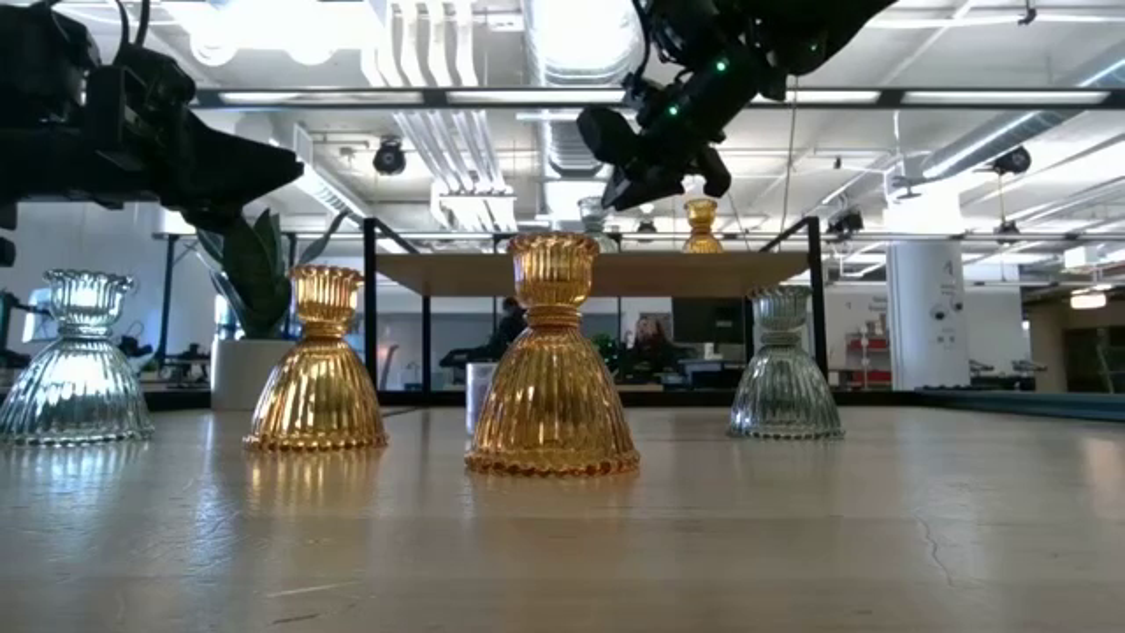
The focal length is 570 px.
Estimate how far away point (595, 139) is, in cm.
52.8
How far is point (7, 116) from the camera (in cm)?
42.0
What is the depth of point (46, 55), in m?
0.409
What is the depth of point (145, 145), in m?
0.388
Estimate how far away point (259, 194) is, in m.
0.455
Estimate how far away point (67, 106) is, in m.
0.436
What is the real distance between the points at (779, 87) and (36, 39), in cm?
56.8
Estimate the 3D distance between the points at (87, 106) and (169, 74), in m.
0.105
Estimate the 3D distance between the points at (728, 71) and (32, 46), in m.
0.526
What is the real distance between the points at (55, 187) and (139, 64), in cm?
10.6
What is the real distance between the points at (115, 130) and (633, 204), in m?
0.451
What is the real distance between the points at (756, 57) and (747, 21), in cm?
3.6
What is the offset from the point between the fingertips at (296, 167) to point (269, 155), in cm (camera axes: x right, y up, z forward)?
-1.0, 0.4, -2.0
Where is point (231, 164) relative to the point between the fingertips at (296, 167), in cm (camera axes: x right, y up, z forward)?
-3.3, -0.5, -3.1
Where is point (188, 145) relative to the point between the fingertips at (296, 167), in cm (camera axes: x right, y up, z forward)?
-5.7, 0.6, -4.0
